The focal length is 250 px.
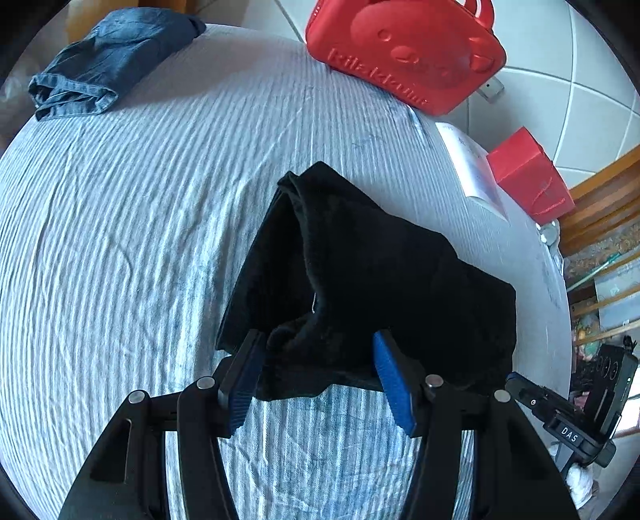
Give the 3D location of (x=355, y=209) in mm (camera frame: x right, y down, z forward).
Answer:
(28, -46, 171)

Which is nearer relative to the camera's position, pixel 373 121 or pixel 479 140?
pixel 373 121

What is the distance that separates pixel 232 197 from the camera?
18.8 centimetres

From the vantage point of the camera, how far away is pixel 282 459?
142 millimetres

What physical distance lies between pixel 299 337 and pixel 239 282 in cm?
5.3

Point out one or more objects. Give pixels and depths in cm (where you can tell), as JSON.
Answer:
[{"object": "crumpled blue denim garment", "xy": [111, 56]}, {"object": "black fleecy folded garment", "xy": [360, 272], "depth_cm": 15.2}]

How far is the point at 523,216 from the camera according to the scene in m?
0.472

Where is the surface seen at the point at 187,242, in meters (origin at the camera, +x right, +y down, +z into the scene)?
(-0.096, -0.023, 0.165)

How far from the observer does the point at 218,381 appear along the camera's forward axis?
7.4 centimetres

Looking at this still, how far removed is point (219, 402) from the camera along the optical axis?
0.067 meters

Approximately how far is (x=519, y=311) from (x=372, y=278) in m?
0.368

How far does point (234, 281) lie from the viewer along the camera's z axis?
6.73 inches

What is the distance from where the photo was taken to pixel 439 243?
19.4 cm

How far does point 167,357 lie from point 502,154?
0.712 metres

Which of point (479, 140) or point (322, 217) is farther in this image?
point (479, 140)

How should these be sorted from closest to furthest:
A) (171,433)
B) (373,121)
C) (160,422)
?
1. (160,422)
2. (171,433)
3. (373,121)

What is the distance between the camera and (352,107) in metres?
0.294

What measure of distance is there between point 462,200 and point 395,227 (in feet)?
0.790
